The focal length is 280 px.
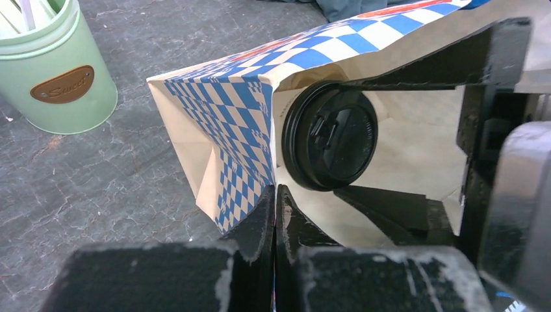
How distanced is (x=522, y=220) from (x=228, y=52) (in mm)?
448

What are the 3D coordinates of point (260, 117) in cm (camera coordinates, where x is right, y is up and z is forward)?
(-0.9, 1.8, 12.6)

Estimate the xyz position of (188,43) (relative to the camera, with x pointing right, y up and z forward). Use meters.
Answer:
(-0.143, 0.177, 0.436)

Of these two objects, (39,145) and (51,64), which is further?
(39,145)

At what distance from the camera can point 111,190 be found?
329mm

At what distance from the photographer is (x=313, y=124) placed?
195 millimetres

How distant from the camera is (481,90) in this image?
0.135 m

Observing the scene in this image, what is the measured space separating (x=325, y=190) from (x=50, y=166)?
0.319m

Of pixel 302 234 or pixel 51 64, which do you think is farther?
pixel 51 64

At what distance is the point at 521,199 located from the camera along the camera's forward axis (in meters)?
0.061

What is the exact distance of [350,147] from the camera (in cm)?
22.0

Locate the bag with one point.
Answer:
(221, 130)

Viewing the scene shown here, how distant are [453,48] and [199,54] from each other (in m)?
0.387

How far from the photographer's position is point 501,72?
0.100 metres

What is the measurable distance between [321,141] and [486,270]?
0.141 meters

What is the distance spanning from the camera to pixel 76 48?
258 mm

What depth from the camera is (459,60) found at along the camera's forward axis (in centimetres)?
11.8

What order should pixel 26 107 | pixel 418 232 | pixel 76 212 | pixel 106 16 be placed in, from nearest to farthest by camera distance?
1. pixel 418 232
2. pixel 26 107
3. pixel 76 212
4. pixel 106 16
